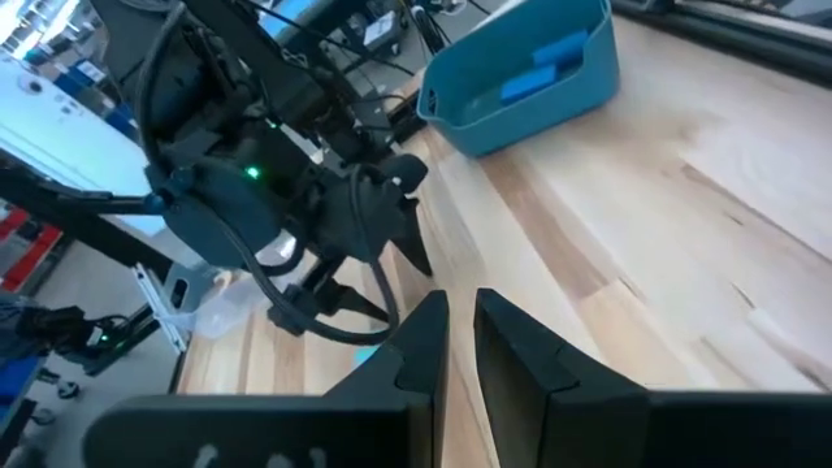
Give the distance from the end effector fingertips to the teal bin at column 484, row 124.
Answer: Roughly 35.2 centimetres.
